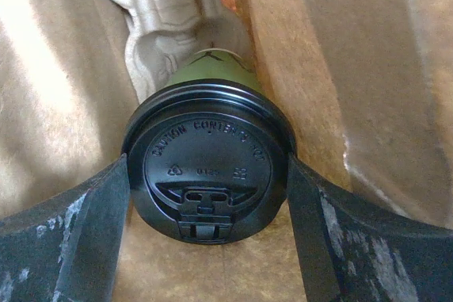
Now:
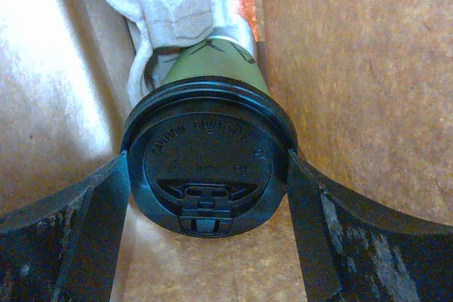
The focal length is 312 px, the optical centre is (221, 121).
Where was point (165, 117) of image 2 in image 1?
moved
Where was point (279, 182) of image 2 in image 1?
moved
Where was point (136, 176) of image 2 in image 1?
moved
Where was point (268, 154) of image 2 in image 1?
moved
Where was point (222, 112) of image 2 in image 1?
moved
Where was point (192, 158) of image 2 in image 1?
moved
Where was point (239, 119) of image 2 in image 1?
moved
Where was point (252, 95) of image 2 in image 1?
moved
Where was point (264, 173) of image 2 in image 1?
moved
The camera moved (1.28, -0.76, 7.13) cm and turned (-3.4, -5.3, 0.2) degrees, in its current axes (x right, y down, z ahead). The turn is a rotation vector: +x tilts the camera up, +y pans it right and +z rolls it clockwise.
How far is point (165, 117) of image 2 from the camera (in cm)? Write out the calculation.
Same point in image 1: it moved, so can't triangulate
Estimated depth ≈ 11.5 cm
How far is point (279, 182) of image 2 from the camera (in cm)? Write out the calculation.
Same point in image 1: it moved, so can't triangulate
Estimated depth ≈ 13.4 cm
